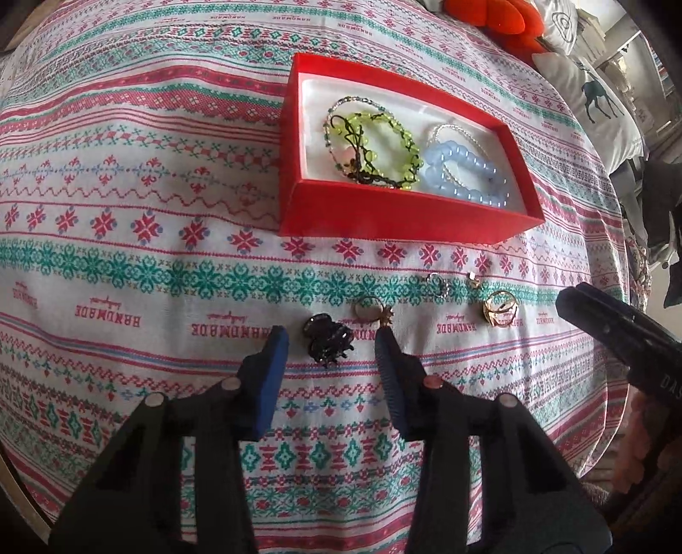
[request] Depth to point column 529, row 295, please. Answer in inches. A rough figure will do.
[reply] Around 8 in.
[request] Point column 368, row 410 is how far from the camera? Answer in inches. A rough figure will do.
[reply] Around 5 in.
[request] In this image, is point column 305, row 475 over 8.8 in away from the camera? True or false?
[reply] False.
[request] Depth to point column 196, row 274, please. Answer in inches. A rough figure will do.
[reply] Around 5 in.
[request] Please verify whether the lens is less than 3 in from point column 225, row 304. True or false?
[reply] False.
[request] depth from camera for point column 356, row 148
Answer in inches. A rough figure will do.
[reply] Around 5 in.
